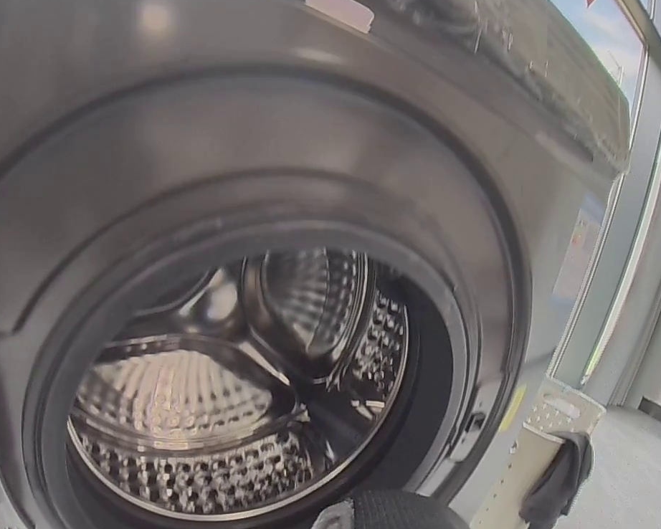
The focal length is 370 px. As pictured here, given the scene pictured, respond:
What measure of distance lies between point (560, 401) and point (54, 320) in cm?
108.0

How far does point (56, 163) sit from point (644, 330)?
8.090 feet

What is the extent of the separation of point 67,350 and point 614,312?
227.6 cm

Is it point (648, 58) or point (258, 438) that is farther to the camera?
point (648, 58)

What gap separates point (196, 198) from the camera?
0.550ft

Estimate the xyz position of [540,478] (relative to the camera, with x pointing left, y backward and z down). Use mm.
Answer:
(-391, -558, 391)

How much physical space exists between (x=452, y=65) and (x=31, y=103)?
0.680 feet

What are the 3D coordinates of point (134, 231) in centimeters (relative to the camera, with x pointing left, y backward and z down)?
(8.8, -15.8, -1.6)

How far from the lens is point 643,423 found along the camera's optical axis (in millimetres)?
1584

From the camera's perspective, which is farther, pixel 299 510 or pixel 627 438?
pixel 627 438

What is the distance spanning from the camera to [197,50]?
144mm

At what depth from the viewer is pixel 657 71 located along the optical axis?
1553 mm

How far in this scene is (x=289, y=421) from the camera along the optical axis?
58.8 centimetres

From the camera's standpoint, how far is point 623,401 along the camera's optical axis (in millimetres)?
1715

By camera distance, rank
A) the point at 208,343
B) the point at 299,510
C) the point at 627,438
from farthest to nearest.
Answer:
the point at 627,438 → the point at 208,343 → the point at 299,510

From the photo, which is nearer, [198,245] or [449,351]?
[198,245]

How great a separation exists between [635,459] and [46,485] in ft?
6.326

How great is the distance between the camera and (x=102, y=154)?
14.2 cm

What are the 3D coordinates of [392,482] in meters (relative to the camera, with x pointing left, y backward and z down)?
(-0.059, -0.319, 0.209)

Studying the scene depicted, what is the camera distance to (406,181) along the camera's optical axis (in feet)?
0.719

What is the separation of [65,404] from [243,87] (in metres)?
0.174

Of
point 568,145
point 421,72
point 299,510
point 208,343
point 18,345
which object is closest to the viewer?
point 18,345

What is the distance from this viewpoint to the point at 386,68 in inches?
7.21
